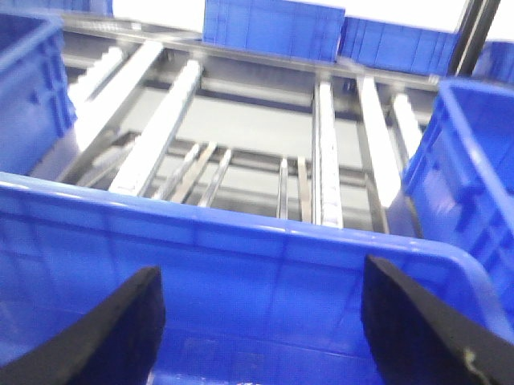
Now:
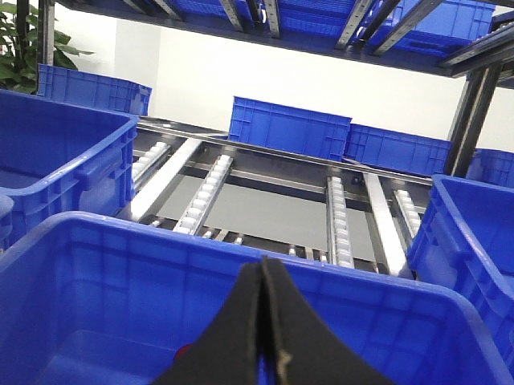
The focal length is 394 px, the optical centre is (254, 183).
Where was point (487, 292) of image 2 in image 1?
[499, 241]
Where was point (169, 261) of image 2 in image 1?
[83, 226]
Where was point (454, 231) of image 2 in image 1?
[462, 156]
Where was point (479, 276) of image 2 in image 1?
[491, 219]
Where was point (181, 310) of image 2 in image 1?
[115, 278]
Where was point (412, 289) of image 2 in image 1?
[405, 250]
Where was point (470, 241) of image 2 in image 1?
[480, 169]
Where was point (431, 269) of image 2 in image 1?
[429, 198]
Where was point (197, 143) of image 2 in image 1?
[158, 50]
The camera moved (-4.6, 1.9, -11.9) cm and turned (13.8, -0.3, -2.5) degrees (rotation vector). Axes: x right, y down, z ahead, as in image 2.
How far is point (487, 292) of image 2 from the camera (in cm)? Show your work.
In image 1: (499, 241)
Lens distortion: small
Without the rotation = (499, 241) rotated by (-13.8, 0.3, 2.5) degrees = (515, 356)
Shift in y = 356 − 292 = 64 px
Pixels from centre = 356 − 183 = 173 px
Depth = (focal length × move down − pixels from centre × move ahead) ÷ shift = (394 × 1.9 − 173 × (-11.9)) ÷ 64 = (748.6 − (-2058.7)) ÷ 64 = 2807.3 ÷ 64 = 43.9 cm
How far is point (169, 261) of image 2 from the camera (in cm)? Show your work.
In image 1: (83, 226)
Lens distortion: small
Without the rotation = (83, 226) rotated by (-13.8, 0.3, 2.5) degrees = (72, 318)
Shift in x = 72 − 169 = -97 px
Pixels from centre = 72 − 254 = -182 px
Depth = (focal length × move right − pixels from centre × move ahead) ÷ shift = (394 × (-4.6) − (-182) × (-11.9)) ÷ (-97) = (-1812.4 − 2165.8) ÷ (-97) = -3978.2 ÷ (-97) = 41.0 cm
